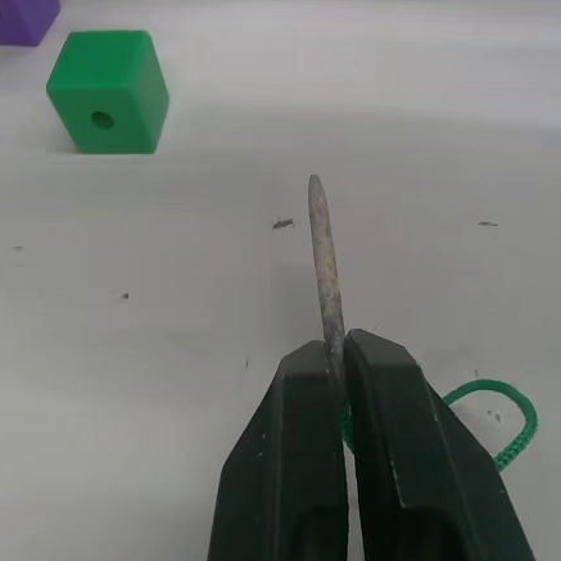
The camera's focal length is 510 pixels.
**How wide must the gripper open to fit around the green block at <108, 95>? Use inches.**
1.6 inches

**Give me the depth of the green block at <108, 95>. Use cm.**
15.7 centimetres

